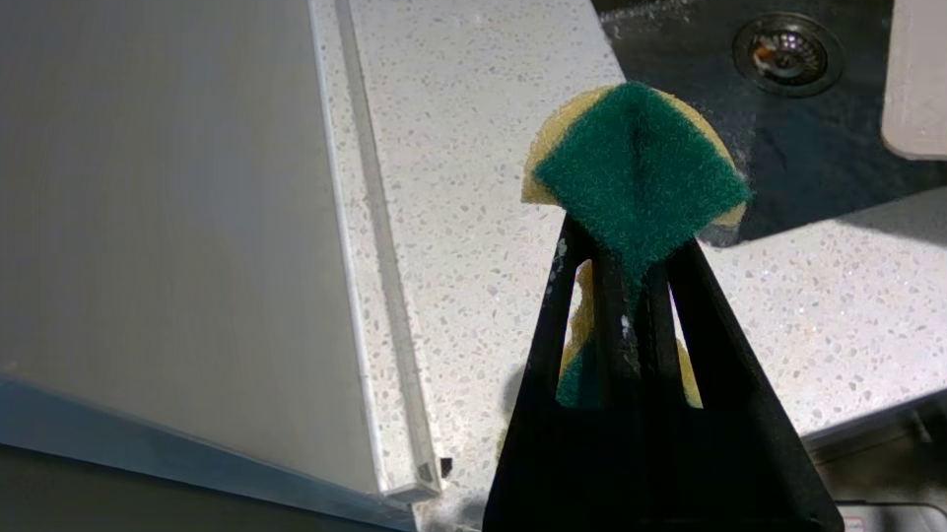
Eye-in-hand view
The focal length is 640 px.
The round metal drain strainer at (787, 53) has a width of 11.9 centimetres.
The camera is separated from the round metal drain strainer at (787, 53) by 69.8 centimetres.
